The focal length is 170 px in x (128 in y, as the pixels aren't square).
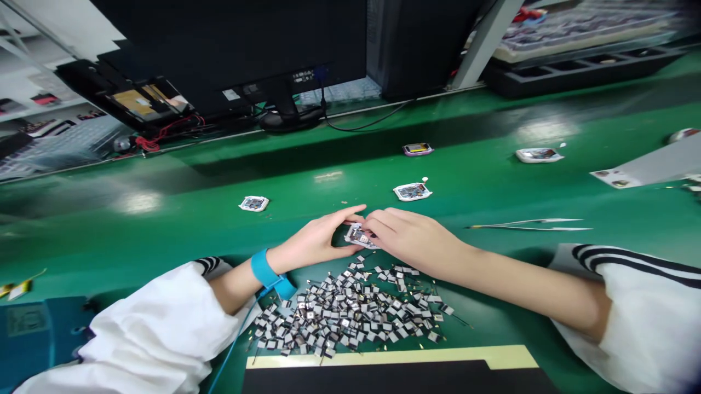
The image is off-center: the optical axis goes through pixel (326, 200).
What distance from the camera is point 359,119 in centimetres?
47.0

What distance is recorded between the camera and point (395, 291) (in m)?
0.192

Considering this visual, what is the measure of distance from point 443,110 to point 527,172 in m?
0.395

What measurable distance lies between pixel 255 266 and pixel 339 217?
0.394ft

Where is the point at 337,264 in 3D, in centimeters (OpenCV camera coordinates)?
(1.5, 11.1, 22.2)

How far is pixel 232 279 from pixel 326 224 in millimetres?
131

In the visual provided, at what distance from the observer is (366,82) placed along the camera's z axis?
49.5 cm

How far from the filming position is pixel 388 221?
0.182 m

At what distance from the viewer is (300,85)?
1.414 ft

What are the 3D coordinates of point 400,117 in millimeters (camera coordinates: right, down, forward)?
(185, -274, 421)

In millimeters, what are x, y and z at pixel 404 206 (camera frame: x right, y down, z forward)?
(122, 14, 264)

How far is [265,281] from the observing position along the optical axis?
191 mm

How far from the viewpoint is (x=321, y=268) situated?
222 mm

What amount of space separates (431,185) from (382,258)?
17.9cm

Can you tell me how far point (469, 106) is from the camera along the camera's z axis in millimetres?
471

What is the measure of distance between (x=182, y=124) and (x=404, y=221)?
71.9 centimetres

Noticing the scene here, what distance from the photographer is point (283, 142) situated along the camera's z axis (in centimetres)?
52.5
